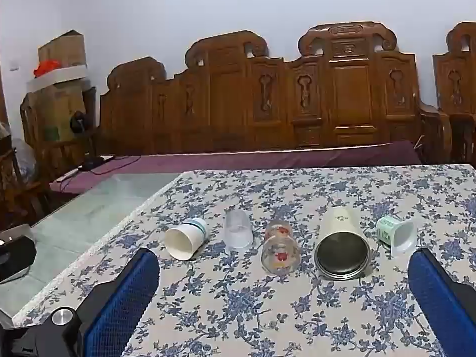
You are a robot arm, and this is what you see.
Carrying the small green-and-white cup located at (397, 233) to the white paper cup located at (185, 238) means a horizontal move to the left in the frame.
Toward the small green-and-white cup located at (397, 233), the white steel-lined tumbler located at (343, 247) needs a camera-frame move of 10.8 centimeters to the right, 1.4 centimeters up and 2.4 centimeters forward.
